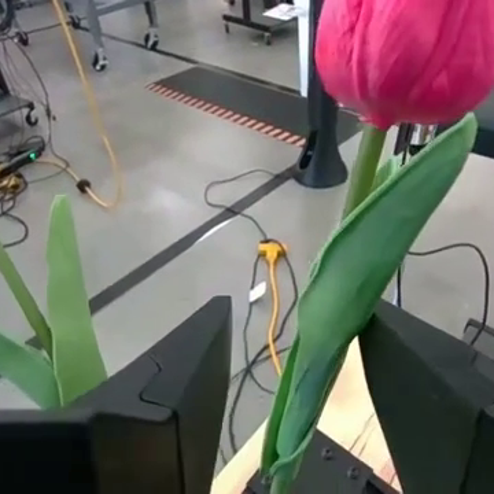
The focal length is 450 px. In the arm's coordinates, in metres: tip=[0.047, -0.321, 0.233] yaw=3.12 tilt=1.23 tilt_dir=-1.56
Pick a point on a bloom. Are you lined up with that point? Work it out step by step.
Bloom: pixel (409, 55)
Where the gripper would land if it went straight down: (307, 320)
Error right in the picture ≈ 0.020 m
Error up in the picture ≈ 0.012 m
Picture right, in the arm's axes = (cos(yaw), sin(yaw)) = (cos(3.12), sin(3.12)) = (-1.000, 0.022)
Picture up, in the arm's axes = (-sin(yaw), cos(yaw)) = (-0.022, -1.000)
Move = error right × picture right + error up × picture up = 0.020 × (-1.000, 0.022) + 0.012 × (-0.022, -1.000) = (-0.020, -0.012) m
New position = tip + move = (0.047, -0.321) + (-0.020, -0.012) = (0.027, -0.333) m
Distance to move = √((-0.020)² + (-0.012)²) = 0.023 m
Lined up (within 0.02 m)? 0.023 ≥ 0.02, so no
